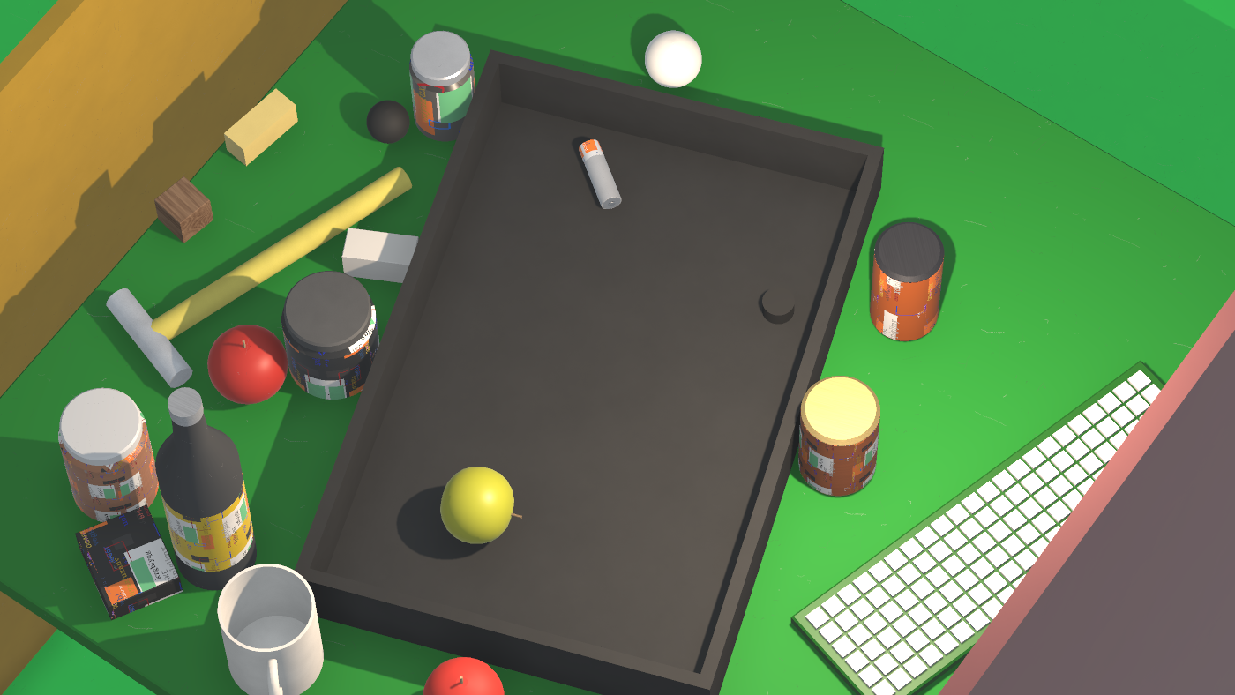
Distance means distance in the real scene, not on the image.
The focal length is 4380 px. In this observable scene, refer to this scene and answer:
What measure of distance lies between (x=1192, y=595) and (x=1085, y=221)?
380 millimetres

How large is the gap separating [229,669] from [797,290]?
0.667 meters

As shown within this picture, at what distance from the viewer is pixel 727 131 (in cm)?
427.7

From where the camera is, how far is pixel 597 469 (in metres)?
4.155

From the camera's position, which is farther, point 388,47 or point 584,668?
point 388,47

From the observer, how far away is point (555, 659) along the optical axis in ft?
13.148

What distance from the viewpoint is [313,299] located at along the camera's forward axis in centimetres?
413.1

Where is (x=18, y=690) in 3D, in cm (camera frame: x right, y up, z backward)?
(-66.1, -37.9, -484.1)

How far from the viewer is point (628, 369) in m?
4.207

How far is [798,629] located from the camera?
13.351 feet

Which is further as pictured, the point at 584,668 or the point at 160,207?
the point at 160,207

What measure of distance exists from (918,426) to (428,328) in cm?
48.2

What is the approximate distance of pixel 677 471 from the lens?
13.626 feet

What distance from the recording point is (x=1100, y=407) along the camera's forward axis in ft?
13.675

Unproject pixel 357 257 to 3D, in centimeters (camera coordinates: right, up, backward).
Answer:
(-25.1, 8.7, -423.1)

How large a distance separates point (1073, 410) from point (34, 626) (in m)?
1.279

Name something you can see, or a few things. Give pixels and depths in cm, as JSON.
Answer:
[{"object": "keyboard", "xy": [969, 552], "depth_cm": 409.2}, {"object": "jar", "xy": [330, 334], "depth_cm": 411.2}]
